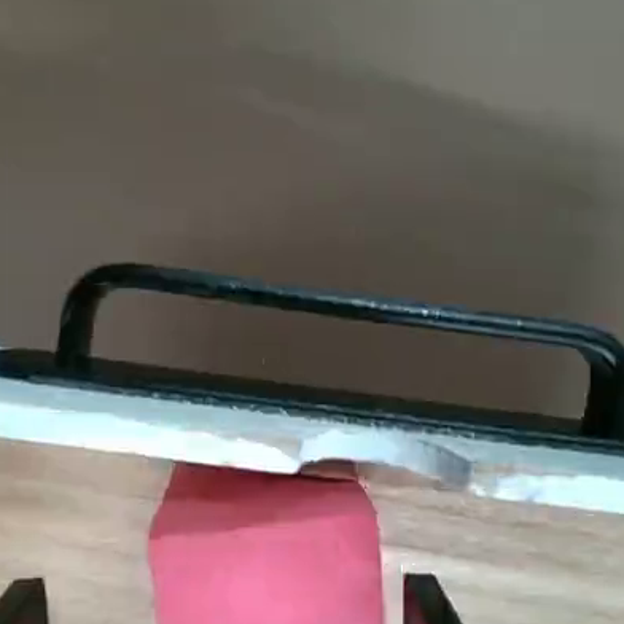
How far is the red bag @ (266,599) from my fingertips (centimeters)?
1.1 cm
